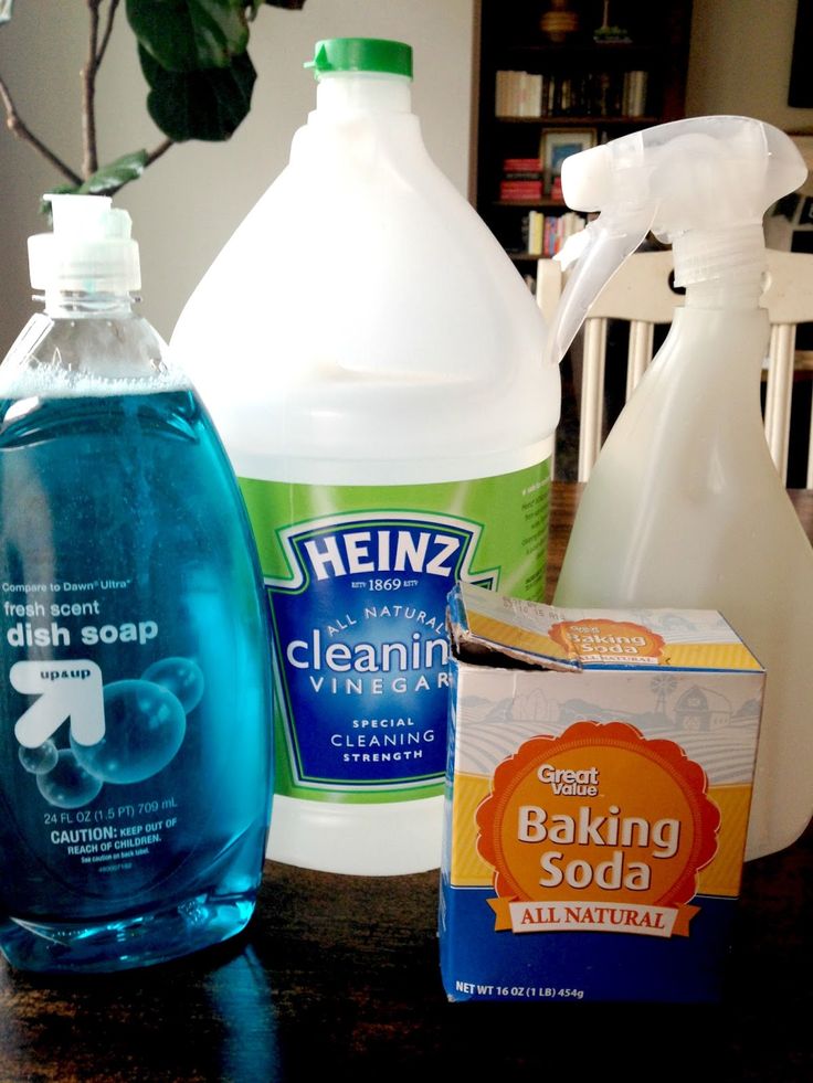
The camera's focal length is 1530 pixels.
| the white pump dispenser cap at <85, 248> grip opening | 34 mm |
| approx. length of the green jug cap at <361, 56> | 37 mm |
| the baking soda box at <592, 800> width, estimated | 94 mm |
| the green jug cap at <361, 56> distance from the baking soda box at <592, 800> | 272 mm |
